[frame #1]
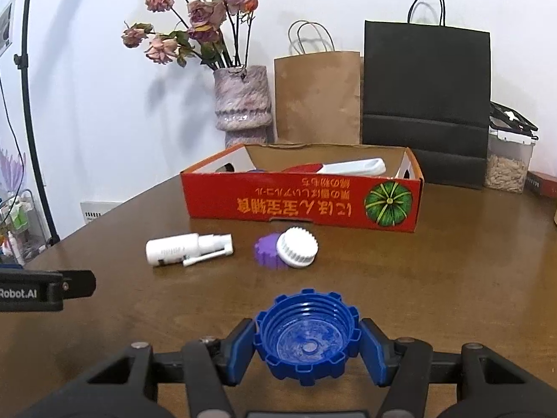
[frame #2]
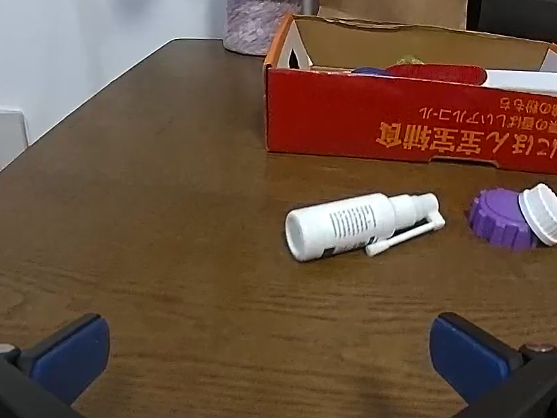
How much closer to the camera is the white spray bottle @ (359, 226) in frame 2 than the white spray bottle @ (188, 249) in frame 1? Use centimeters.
4cm
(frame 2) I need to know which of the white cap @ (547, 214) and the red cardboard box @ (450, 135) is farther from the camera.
the red cardboard box
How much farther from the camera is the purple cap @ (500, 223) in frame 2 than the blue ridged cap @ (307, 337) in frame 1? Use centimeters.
15cm
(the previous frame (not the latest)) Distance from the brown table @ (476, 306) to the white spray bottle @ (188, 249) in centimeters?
29cm
